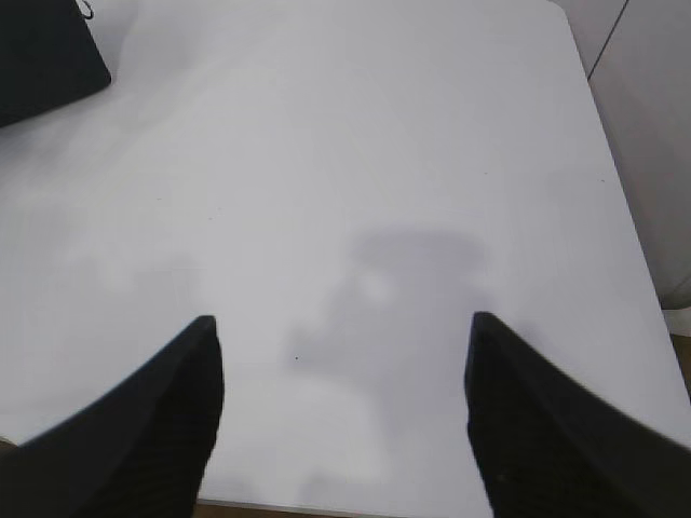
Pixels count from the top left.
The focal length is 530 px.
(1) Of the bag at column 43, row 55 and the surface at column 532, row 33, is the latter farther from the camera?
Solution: Yes.
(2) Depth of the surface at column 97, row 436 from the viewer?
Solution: 2.9 inches.
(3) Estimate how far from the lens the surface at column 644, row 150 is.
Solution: 23.6 inches.
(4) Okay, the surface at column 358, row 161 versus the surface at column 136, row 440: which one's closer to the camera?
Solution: The surface at column 136, row 440.
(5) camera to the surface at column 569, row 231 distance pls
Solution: 17.7 inches.
